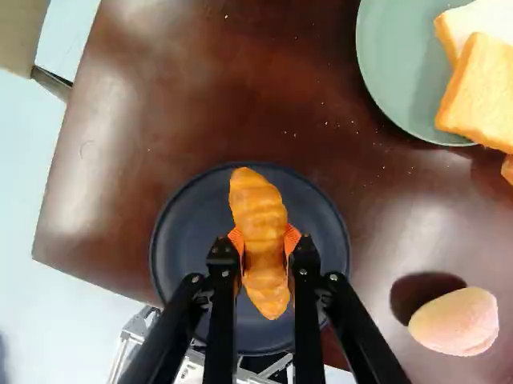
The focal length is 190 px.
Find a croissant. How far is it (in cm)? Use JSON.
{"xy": [259, 212], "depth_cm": 15.1}
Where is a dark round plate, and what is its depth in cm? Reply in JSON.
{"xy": [196, 215], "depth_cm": 24.5}
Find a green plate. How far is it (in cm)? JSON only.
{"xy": [405, 67], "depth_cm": 23.2}
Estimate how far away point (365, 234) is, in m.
0.258
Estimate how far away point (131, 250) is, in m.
0.258
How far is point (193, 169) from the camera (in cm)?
24.9
